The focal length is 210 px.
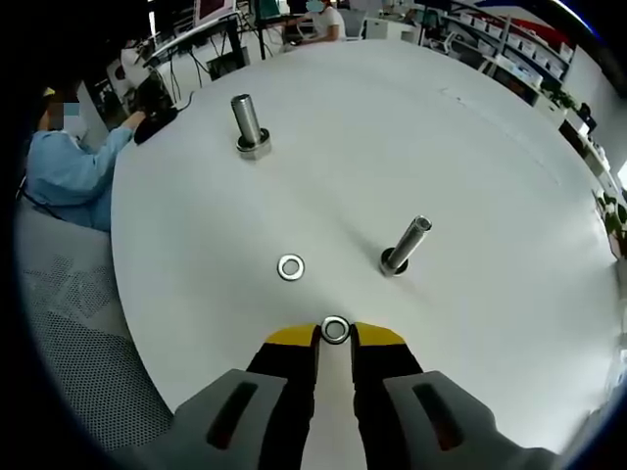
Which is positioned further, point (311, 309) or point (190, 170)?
point (190, 170)

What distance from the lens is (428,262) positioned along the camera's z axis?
0.460ft

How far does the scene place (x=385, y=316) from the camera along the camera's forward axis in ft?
0.408

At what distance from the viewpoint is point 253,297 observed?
0.132m

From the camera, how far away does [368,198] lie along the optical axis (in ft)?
0.549

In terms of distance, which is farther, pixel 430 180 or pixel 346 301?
pixel 430 180

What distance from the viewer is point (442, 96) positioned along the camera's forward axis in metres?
0.279

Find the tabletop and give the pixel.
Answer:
(509, 195)

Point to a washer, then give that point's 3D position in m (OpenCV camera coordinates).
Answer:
[335,328], at (0.005, 0.061, 0.122)

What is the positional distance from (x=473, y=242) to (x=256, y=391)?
0.182 meters

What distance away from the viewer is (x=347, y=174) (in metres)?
0.180

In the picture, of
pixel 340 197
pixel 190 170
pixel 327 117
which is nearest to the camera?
pixel 340 197

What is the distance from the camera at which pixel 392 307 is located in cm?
12.7

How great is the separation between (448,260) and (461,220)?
0.146 feet

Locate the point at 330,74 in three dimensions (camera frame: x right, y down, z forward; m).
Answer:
(0.004, -0.298, 0.307)

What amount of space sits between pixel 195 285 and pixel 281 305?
74mm

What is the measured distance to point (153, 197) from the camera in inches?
7.16

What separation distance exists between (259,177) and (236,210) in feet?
0.127

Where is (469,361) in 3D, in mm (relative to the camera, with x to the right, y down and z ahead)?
(104, 94, 103)
